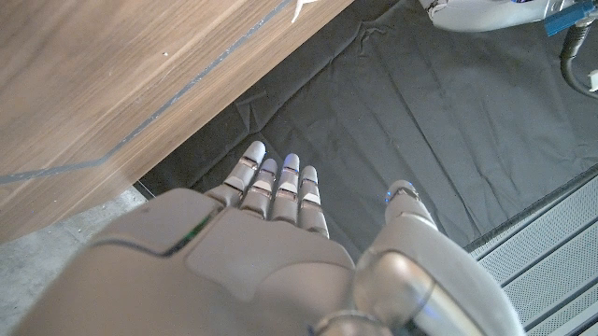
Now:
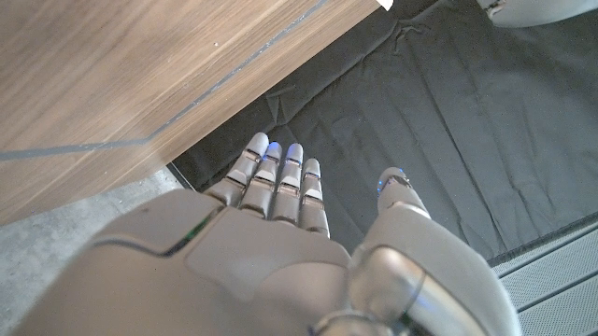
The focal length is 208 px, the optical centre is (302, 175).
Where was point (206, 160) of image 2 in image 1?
[177, 176]
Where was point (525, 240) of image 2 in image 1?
[496, 223]
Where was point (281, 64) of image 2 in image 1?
[248, 71]
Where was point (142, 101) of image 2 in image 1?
[85, 120]
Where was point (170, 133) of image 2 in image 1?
[130, 150]
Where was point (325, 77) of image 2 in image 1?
[295, 81]
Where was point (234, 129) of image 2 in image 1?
[205, 140]
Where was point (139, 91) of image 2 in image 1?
[79, 109]
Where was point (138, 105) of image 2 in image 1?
[82, 125]
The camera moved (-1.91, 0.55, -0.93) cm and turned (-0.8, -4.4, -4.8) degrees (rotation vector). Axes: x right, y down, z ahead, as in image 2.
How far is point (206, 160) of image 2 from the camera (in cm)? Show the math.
Match in image 1: (177, 176)
Lens distortion: small
Corrected for the turn = (177, 176) rotated by (0.8, 4.4, 4.8) degrees = (198, 164)
Parallax in x = 198 - 206 = -8 px, too small to triangulate
Depth ≈ 67.0 cm
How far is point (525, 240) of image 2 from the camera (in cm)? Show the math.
Match in image 1: (496, 223)
Lens distortion: small
Corrected for the turn = (496, 223) rotated by (0.8, 4.4, 4.8) degrees = (522, 242)
Parallax in x = 522 - 525 = -3 px, too small to triangulate
Depth ≈ 67.8 cm
